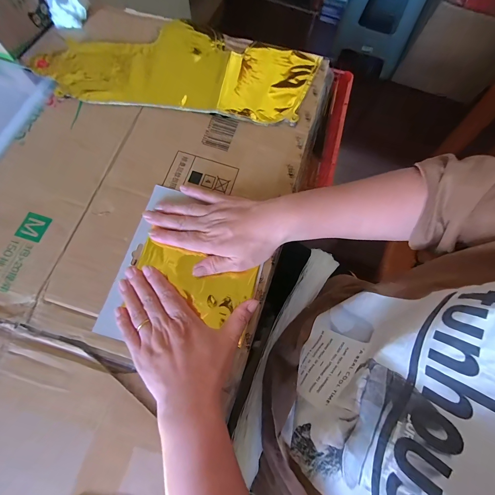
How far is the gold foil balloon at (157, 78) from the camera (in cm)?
40.7
